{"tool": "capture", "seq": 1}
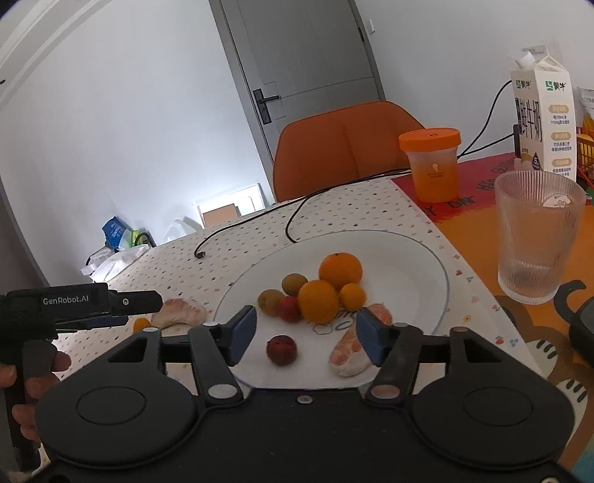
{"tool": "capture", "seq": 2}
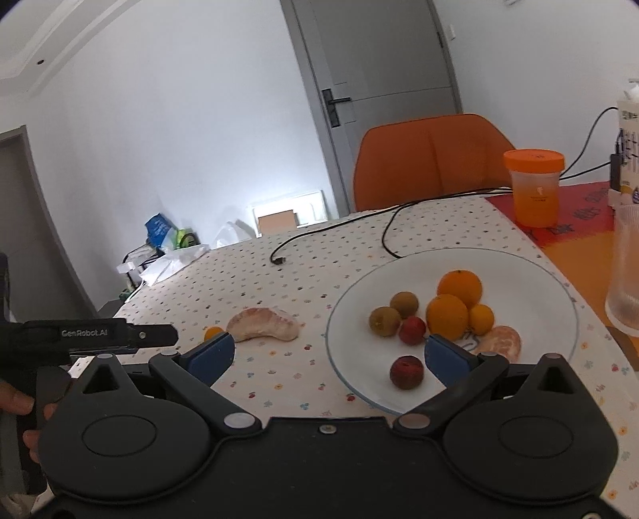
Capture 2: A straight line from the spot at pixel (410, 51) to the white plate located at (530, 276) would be 1.69 m long.
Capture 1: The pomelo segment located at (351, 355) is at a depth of 0.18 m.
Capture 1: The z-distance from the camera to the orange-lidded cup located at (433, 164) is 0.37 m.
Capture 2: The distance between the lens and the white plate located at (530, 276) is 0.23 m.
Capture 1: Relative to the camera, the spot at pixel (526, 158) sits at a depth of 0.29 m.
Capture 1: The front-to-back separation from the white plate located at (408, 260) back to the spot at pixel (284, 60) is 1.17 m.
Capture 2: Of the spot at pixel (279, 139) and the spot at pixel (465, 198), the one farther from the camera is the spot at pixel (279, 139).
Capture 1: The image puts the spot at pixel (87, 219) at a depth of 1.76 m.
